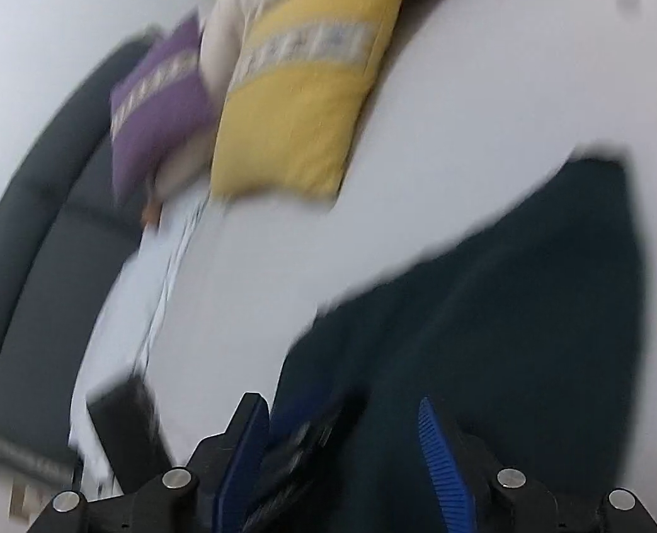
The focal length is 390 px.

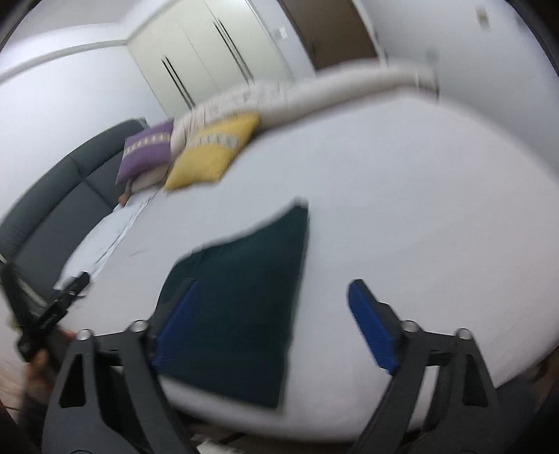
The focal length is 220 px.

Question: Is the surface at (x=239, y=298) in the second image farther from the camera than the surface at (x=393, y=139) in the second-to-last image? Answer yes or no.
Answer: no

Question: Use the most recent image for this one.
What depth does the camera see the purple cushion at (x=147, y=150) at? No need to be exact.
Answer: 1073 millimetres

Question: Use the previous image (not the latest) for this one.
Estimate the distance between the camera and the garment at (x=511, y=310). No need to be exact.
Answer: 162 millimetres

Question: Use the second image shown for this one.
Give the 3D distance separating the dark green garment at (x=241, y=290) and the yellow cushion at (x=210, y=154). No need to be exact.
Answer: 669 millimetres

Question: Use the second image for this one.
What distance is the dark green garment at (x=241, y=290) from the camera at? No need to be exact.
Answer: 301 millimetres

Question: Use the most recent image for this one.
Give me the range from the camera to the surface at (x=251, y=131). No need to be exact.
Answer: 903 millimetres

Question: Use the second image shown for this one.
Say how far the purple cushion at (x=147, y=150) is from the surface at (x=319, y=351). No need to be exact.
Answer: 1345 millimetres

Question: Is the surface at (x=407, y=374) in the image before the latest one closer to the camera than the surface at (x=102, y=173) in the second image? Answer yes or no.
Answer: yes

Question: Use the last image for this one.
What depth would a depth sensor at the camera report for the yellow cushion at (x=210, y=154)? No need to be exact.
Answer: 798 millimetres

